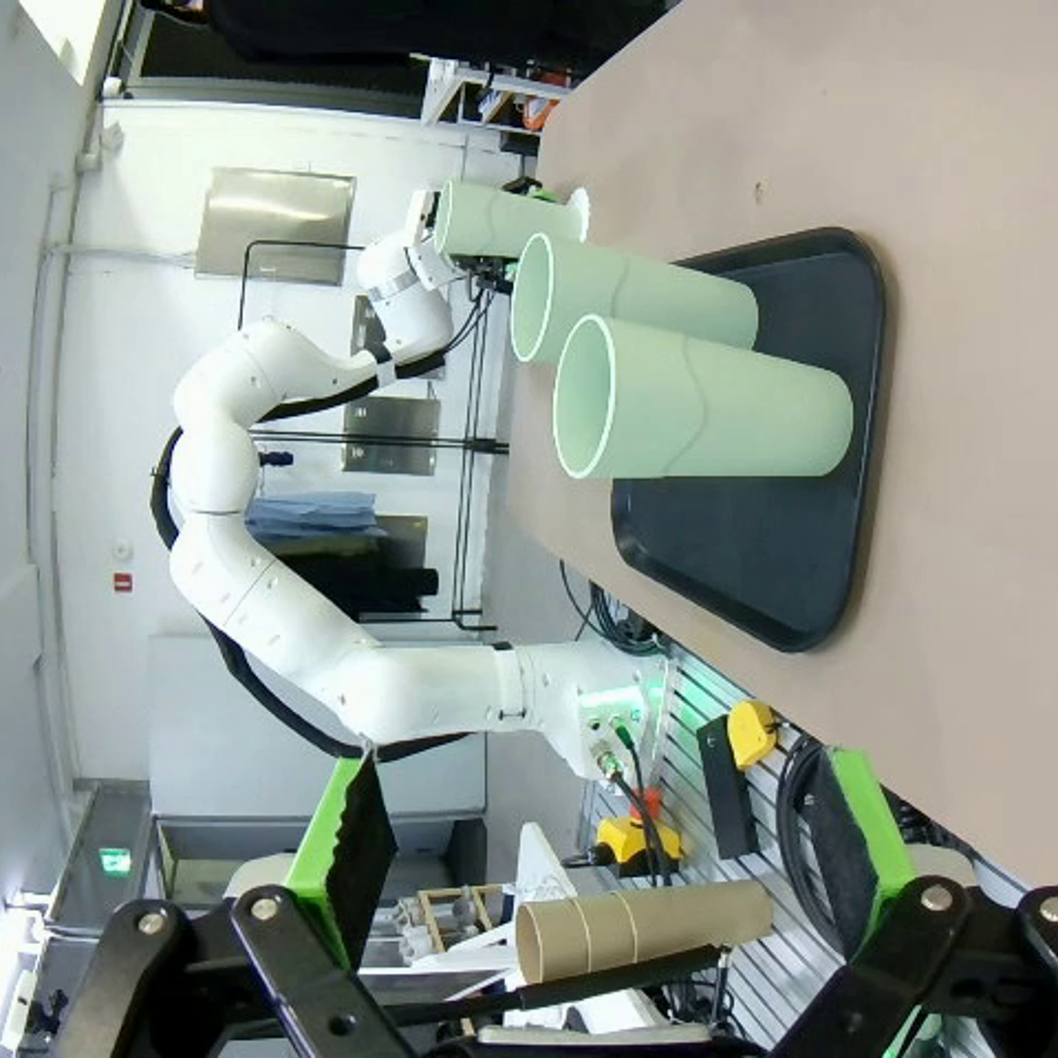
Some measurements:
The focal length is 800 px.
**Suppose the robot wants the black tray at column 759, row 549 dead centre in its view. Should it rotate the camera left or right?**
right

**If the camera rolled a full turn around its lens axis, which side of the image would the black tray at column 759, row 549 be on, right or left?**
right

